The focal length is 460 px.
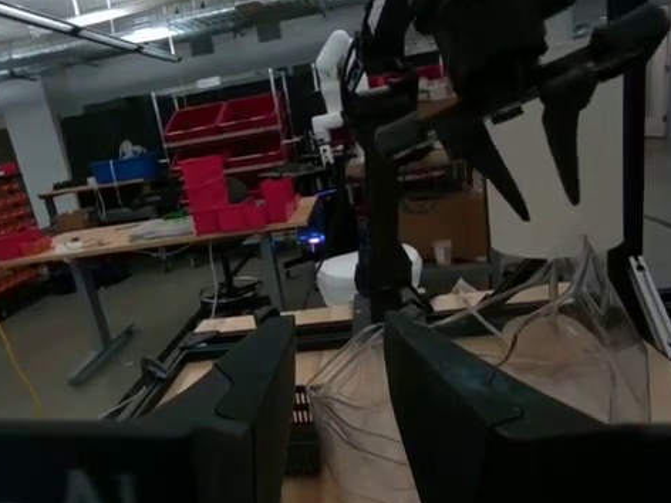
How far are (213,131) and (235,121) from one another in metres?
0.23

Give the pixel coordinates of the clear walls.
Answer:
(557,338)

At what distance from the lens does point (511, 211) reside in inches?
23.65

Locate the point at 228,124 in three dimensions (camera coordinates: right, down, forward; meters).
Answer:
(-1.032, -1.214, 4.352)

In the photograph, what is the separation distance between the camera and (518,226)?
59.4 cm

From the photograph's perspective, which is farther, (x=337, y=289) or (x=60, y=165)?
(x=60, y=165)

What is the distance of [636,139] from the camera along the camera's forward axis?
596mm

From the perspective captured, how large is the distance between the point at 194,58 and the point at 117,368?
11.919 feet

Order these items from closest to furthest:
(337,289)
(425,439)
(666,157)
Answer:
(425,439), (337,289), (666,157)

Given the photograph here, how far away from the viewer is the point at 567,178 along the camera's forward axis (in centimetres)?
31.2

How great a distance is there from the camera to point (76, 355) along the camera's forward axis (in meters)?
3.08

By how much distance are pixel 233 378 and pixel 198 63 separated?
220.03 inches

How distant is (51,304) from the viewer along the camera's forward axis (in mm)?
4284

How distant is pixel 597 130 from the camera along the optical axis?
1.752 feet

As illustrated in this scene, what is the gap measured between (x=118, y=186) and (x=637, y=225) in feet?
15.22

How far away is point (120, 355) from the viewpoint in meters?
2.99

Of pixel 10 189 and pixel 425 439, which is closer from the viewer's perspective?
pixel 425 439

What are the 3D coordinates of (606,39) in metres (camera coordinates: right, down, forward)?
(0.168, -0.133, 0.298)
